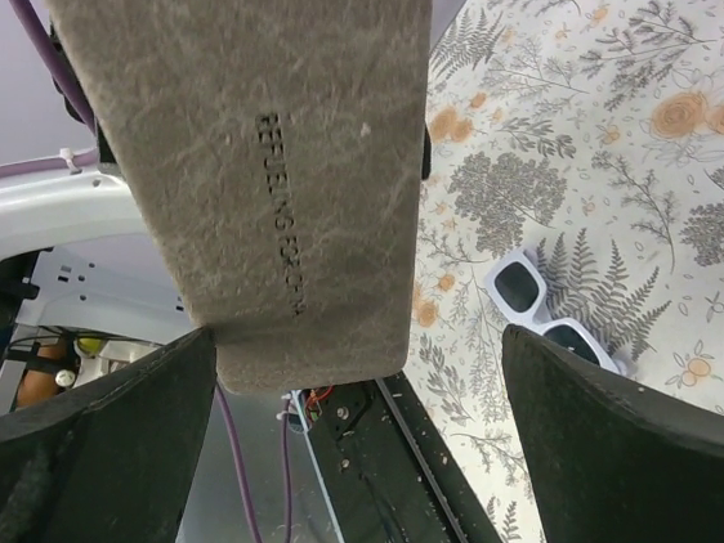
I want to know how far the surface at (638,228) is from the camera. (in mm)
Somewhere near 389 mm.
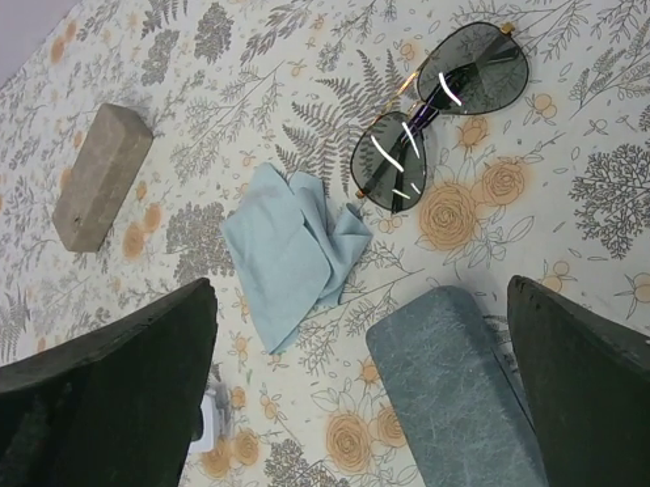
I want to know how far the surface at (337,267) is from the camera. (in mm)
Somewhere near 360 mm.
